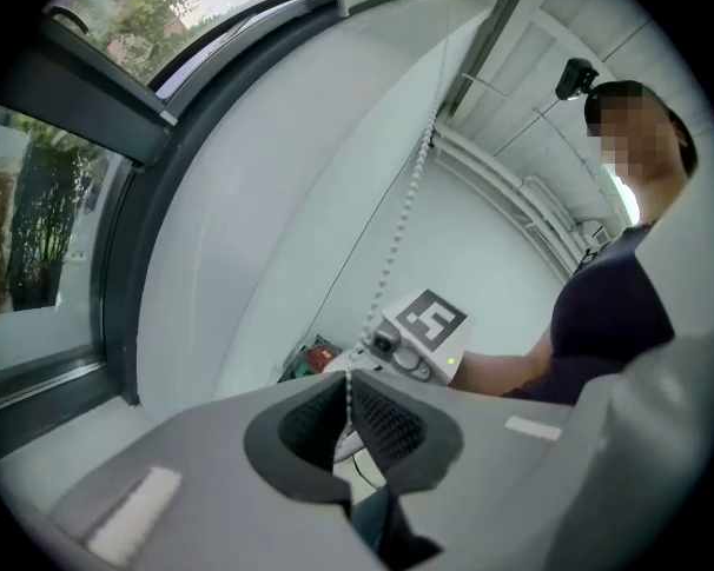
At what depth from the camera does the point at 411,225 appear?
5.456 ft

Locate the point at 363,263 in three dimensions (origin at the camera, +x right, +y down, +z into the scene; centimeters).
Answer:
(6.2, -21.5, 169.7)

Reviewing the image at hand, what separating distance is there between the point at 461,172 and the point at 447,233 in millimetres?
676

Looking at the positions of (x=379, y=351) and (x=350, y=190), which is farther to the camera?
(x=350, y=190)

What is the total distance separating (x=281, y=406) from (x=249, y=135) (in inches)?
11.99

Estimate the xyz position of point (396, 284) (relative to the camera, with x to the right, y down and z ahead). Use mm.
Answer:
(387, -12, 1729)

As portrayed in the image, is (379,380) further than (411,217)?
No

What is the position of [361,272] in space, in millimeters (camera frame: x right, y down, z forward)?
(39, -125, 1707)

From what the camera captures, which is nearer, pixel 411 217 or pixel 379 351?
pixel 379 351

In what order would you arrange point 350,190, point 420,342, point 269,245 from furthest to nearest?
1. point 350,190
2. point 269,245
3. point 420,342

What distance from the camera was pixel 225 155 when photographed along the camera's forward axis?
179mm

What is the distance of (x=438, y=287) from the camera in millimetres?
1734

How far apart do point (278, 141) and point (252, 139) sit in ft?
0.144

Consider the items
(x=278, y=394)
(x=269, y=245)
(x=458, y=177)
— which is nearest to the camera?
(x=278, y=394)

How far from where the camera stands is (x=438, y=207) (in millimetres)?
1637

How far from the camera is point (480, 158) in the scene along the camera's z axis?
118.4 centimetres

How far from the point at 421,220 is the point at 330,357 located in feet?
4.856

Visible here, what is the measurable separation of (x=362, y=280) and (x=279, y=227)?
153.5 cm

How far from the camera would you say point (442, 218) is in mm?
1649

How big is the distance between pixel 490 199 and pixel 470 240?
514 millimetres

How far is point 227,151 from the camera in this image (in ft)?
0.585

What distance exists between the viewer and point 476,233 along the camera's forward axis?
165.6 centimetres

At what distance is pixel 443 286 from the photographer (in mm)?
1733
